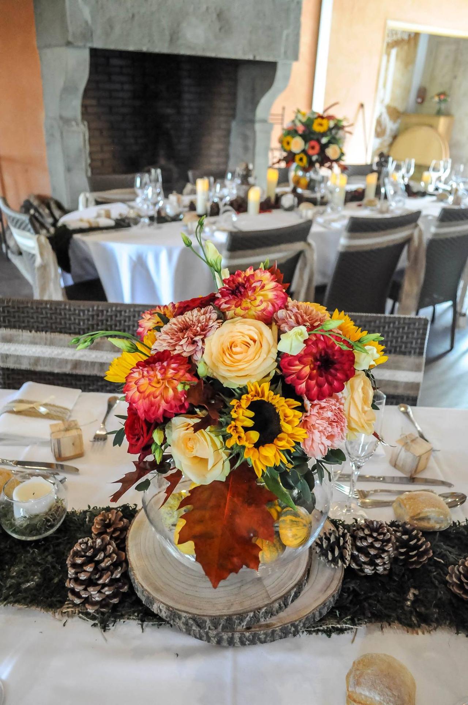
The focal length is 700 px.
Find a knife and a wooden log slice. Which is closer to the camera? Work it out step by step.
Knife: pixel (395, 479), depth ~ 98.6 cm
Wooden log slice: pixel (197, 591), depth ~ 74.9 cm
Depths: 74.9 < 98.6
Closer: wooden log slice
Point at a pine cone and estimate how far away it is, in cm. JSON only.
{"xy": [96, 573], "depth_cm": 76.5}
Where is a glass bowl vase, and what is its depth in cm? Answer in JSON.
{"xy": [271, 552], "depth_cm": 74.0}
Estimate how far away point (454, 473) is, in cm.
100.6
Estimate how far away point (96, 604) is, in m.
0.757
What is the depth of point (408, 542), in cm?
82.0
